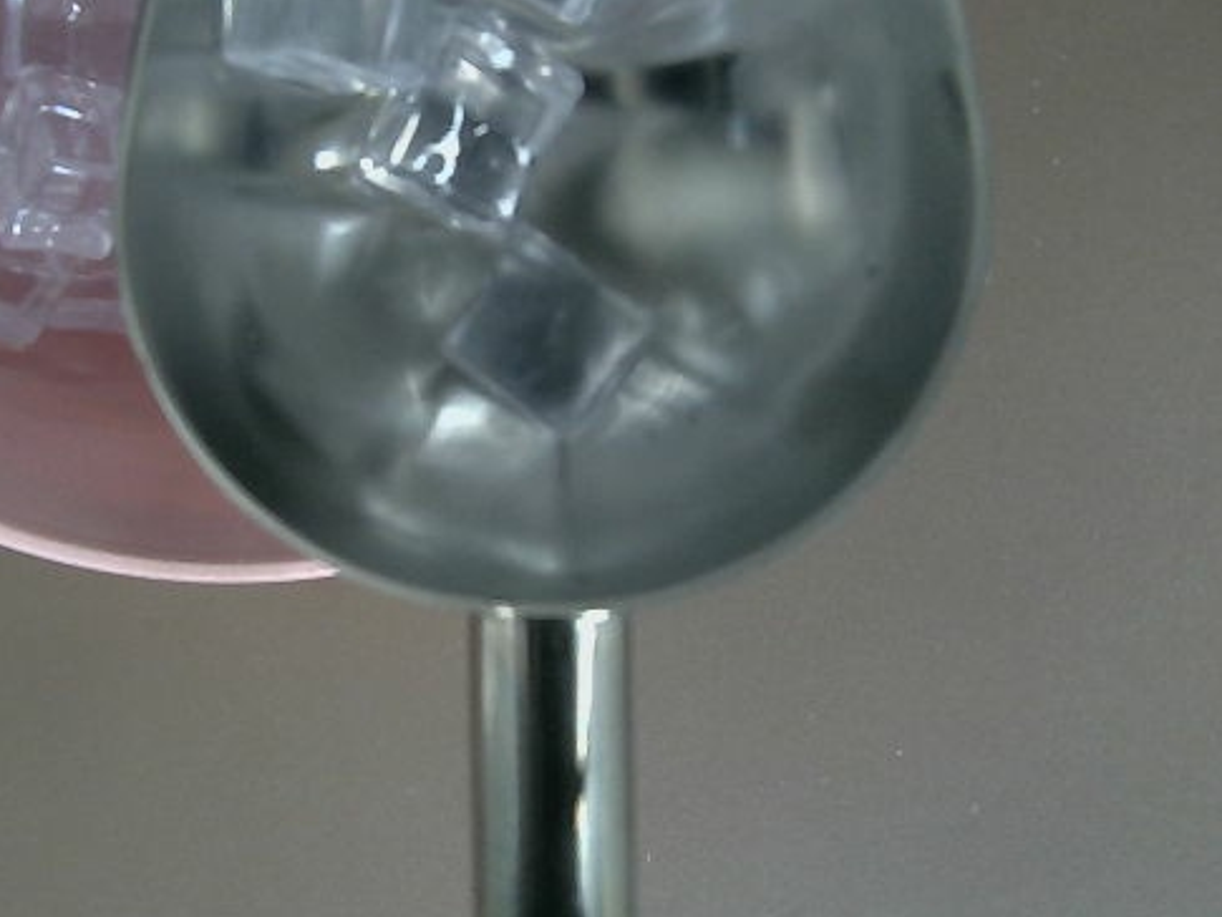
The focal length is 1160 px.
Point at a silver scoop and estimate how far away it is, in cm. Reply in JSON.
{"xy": [769, 187], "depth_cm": 14.1}
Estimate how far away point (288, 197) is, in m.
0.14
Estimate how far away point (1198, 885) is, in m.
0.28
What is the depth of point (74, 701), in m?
0.26
